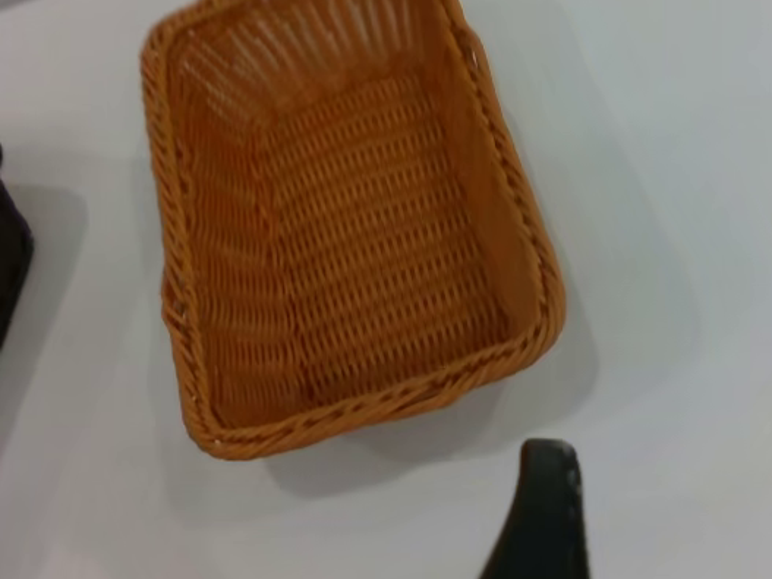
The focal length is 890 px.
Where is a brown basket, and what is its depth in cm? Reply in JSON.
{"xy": [359, 273], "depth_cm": 53.5}
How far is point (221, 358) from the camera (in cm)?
46.2
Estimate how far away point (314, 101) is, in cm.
60.2
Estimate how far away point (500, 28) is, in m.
0.60
